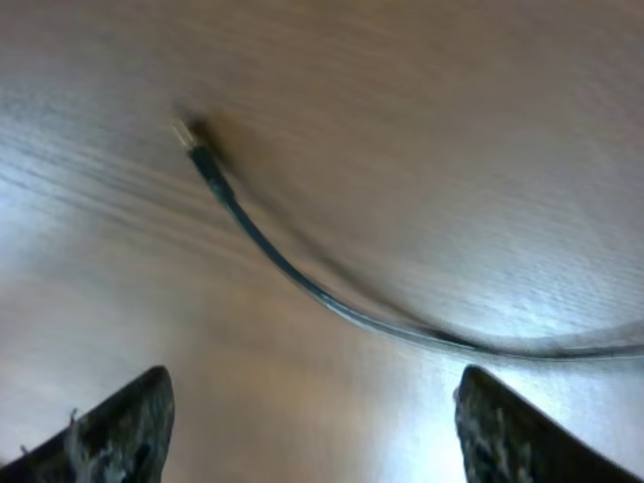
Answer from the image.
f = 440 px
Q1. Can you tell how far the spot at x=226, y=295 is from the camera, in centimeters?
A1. 23.7

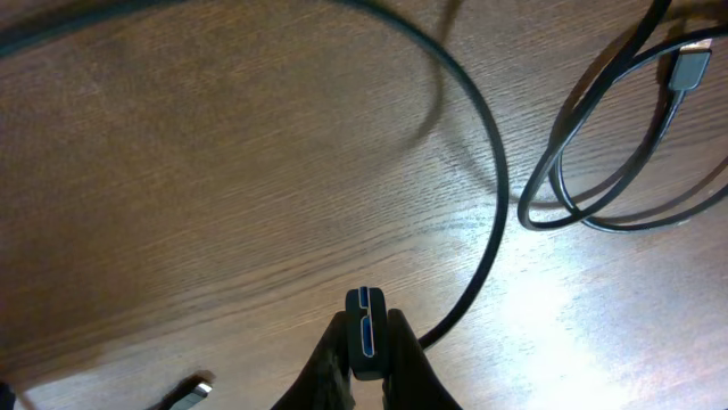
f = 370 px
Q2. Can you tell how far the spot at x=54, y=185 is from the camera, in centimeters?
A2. 18.6

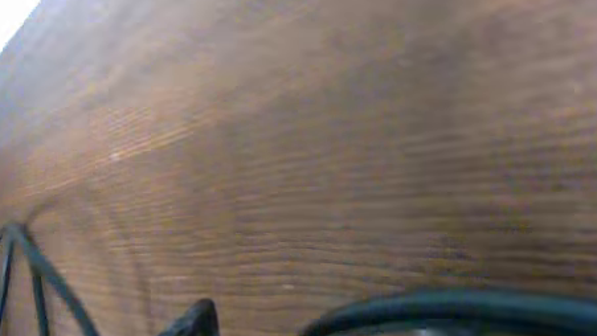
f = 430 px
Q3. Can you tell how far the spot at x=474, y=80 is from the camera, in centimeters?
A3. 9.8

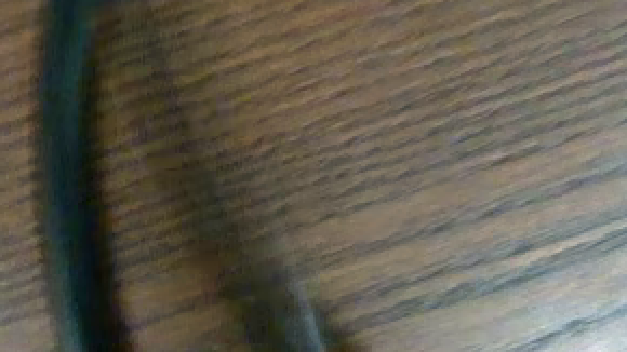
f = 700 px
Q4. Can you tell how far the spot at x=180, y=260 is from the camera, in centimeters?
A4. 9.6

